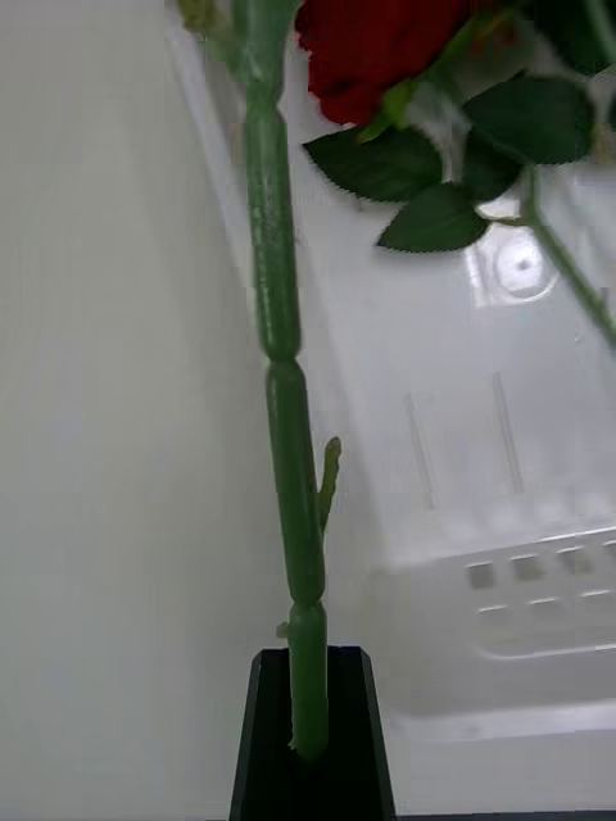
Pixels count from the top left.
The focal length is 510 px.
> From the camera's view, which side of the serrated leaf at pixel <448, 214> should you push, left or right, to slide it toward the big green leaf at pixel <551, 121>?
left
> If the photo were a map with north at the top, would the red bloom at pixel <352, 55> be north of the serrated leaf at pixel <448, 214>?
yes
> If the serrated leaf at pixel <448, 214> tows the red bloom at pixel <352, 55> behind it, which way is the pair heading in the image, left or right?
right
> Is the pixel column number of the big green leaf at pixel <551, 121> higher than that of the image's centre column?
yes
